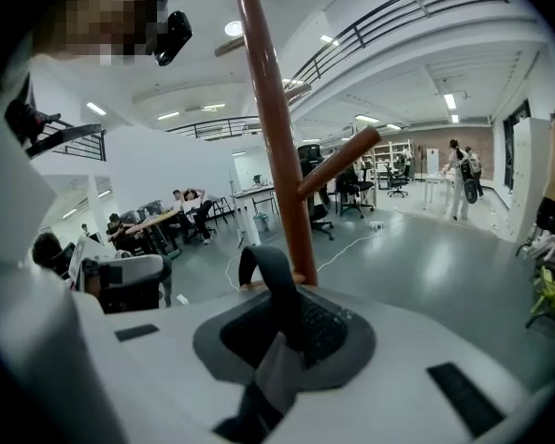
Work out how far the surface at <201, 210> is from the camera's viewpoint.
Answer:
Around 2.52 m.
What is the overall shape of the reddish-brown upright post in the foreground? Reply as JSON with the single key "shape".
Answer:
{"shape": "cylindrical"}
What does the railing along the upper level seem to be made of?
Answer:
It seems to be made of dark-painted metal.
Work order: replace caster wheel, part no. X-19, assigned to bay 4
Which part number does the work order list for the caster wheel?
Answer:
Part no. X-19
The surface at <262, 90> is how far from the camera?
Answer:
Around 0.11 m.
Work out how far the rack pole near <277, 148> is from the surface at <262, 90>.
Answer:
Roughly 0.07 m.
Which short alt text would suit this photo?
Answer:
Wide-angle view of a busy indoor workspace with people, desks and chairs, seen past a reddish-brown pole with pegs.
